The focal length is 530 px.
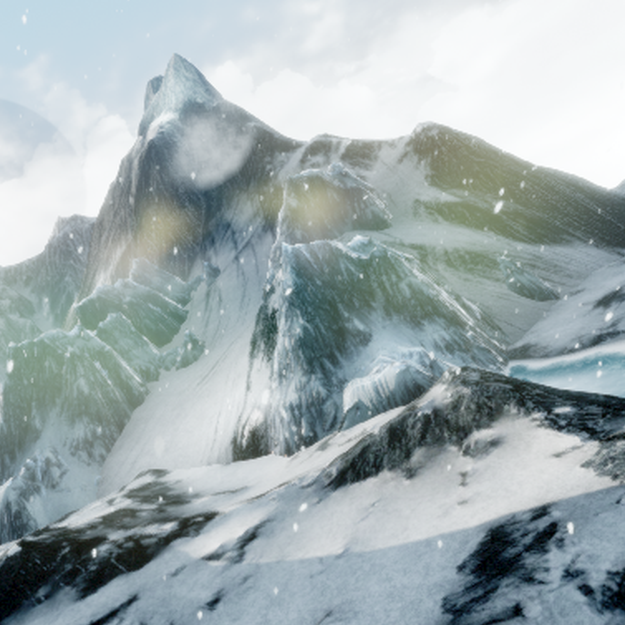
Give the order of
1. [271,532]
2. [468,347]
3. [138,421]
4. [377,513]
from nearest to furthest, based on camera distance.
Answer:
[377,513] < [271,532] < [468,347] < [138,421]

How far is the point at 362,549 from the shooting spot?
7659 mm

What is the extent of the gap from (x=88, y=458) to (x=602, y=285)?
63.2 ft

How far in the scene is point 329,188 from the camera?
89.0ft

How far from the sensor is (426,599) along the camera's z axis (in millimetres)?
5961

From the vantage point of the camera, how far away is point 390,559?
713cm

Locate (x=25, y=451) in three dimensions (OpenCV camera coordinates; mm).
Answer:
(-11909, 5721, 21391)

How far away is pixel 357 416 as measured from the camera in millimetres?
13153

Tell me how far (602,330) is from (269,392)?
9246 millimetres

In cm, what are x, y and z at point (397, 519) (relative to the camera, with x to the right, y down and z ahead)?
(105, 273, 798)

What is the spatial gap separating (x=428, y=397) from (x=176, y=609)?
5.70m

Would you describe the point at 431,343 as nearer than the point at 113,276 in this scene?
Yes

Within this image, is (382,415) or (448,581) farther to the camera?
(382,415)

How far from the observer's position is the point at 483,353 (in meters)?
15.8

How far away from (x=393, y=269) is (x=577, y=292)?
6288 millimetres

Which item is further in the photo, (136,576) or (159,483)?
(159,483)

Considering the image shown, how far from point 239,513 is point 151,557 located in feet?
5.71

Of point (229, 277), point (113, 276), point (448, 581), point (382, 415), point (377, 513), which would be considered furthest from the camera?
point (113, 276)

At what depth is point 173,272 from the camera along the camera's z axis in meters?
36.5

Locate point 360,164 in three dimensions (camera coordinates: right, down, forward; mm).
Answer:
(2925, -9525, 33740)

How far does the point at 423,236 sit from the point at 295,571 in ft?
61.4

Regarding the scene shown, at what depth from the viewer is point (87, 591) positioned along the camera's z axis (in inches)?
365

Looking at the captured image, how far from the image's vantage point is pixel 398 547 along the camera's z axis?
729 cm
